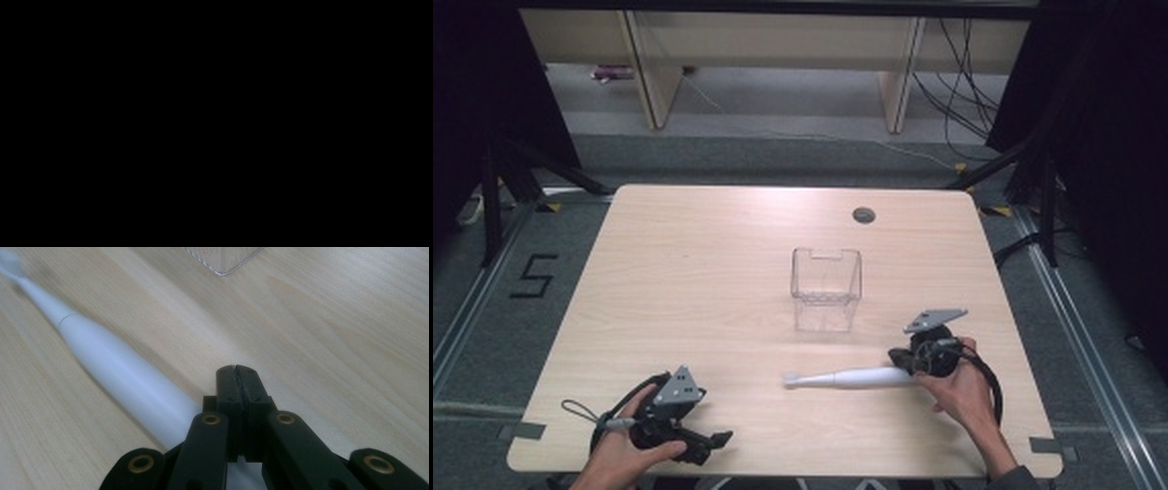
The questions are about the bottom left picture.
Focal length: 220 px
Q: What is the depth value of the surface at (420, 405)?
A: around 12 centimeters
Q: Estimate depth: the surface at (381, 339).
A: around 13 centimeters
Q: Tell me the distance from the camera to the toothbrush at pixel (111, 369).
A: around 12 centimeters
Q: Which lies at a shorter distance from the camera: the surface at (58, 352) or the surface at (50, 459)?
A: the surface at (50, 459)
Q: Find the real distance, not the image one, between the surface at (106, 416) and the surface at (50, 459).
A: around 4 centimeters
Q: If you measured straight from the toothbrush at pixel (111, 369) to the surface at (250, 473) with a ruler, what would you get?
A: around 9 centimeters
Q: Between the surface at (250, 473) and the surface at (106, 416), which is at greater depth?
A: the surface at (106, 416)
